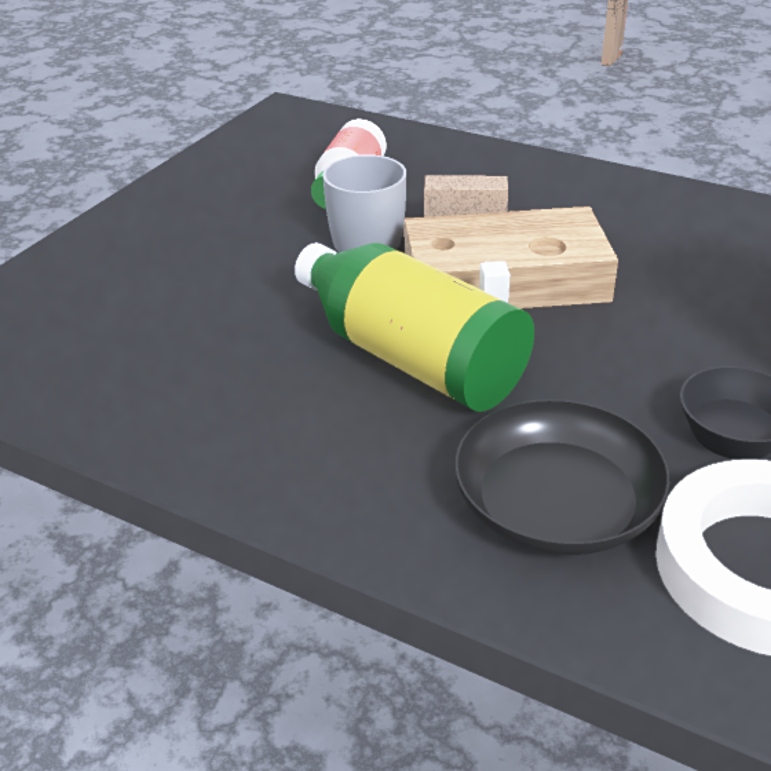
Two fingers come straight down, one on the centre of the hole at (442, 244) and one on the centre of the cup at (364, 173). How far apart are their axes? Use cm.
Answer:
8.5 cm.
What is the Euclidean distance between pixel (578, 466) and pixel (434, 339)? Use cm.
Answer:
11.2 cm.
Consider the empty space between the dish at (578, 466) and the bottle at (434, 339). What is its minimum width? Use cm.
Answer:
2.0 cm.
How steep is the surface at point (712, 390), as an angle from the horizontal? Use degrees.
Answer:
65°.
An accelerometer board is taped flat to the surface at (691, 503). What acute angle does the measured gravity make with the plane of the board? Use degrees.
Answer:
90°.
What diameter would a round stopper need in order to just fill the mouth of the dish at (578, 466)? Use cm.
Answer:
11.2 cm.
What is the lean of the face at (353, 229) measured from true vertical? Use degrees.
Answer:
5°.
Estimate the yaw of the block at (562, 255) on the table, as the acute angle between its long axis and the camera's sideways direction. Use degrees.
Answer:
6°.
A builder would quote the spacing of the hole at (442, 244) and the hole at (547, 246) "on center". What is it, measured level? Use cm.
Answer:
7.4 cm.
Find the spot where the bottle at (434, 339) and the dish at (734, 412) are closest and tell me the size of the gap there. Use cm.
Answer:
9.3 cm.
